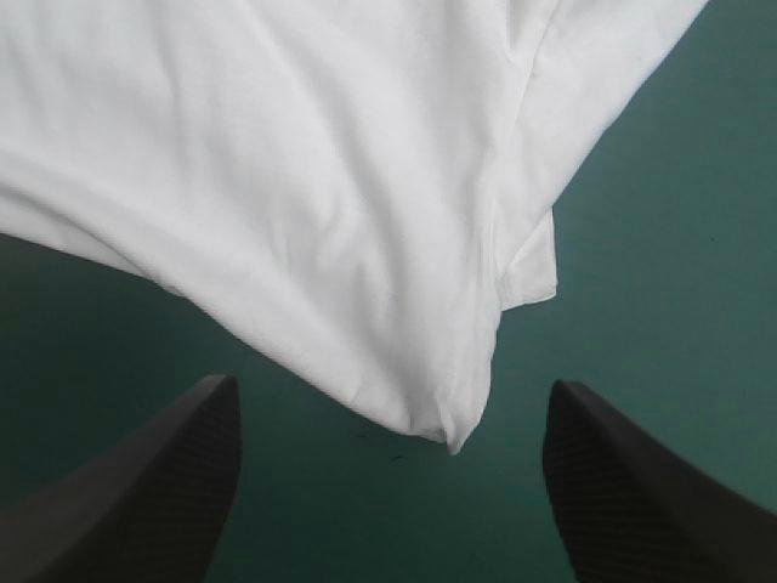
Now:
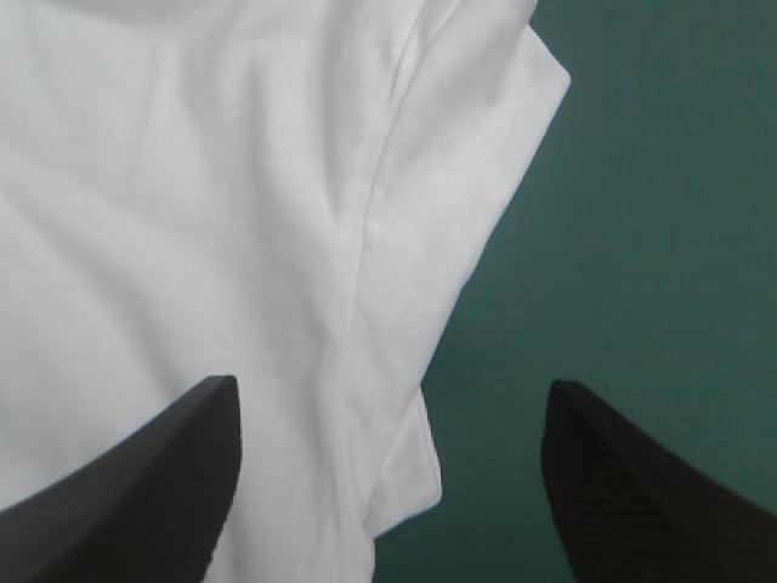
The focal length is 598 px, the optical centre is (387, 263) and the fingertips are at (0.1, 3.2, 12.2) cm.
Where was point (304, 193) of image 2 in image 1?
[489, 21]
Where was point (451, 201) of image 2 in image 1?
[611, 52]
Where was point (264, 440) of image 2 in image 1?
[428, 213]
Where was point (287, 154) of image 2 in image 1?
out of view
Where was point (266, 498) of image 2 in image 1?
[425, 255]
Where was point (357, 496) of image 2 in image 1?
[495, 268]
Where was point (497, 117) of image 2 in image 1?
out of view
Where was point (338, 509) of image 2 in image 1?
[481, 270]
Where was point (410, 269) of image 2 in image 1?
[567, 102]
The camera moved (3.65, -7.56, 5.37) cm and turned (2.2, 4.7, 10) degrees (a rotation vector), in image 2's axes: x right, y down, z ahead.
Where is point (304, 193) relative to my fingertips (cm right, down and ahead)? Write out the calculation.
Match in image 1: (489, 21)
Lens distortion: small
With the camera's turn undone = (489, 21) rotated by (-2.2, -4.7, -10) degrees = (398, 40)
Disparity in y = 40 - 193 = -153 px
Pixels from centre = 40 - 263 = -223 px
Depth = (focal length * move down - pixels from centre * move ahead) / disparity = (598 * (-7.56) - (-223) * 5.37) / (-153) = (-4520.88 - (-1197.51)) / (-153) = -3323.37 / (-153) = 21.7 cm
Right of the camera = (x - centre x) * depth / focal length = (304 - 387) * 21.7 / 598 = -3.0 cm
Down from the camera = (y - centre y) * depth / focal length = (193 - 263) * 21.7 / 598 = -2.5 cm
From the fingertips = (right, down, depth) - fingertips = (-3.0, -2.5, 21.7) - (0.1, 3.2, 12.2) = (-3.1, -5.7, 9.5) cm
Between the fingers? no
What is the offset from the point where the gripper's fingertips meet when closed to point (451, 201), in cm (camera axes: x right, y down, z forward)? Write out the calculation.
Match in image 1: (611, 52)
Lens distortion: small
With the camera's turn undone = (611, 52) rotated by (-2.2, -4.7, -10) degrees = (518, 52)
Disparity in y = 52 - 201 = -149 px
Pixels from centre = 52 - 263 = -211 px
Depth = (focal length * move down - pixels from centre * move ahead) / disparity = (598 * (-7.56) - (-211) * 5.37) / (-149) = (-4520.88 - (-1133.07)) / (-149) = -3387.81 / (-149) = 22.7 cm
Right of the camera = (x - centre x) * depth / focal length = (451 - 387) * 22.7 / 598 = 2.4 cm
Down from the camera = (y - centre y) * depth / focal length = (201 - 263) * 22.7 / 598 = -2.4 cm
From the fingertips = (right, down, depth) - fingertips = (2.4, -2.4, 22.7) - (0.1, 3.2, 12.2) = (2.3, -5.6, 10.5) cm
Between the fingers? no
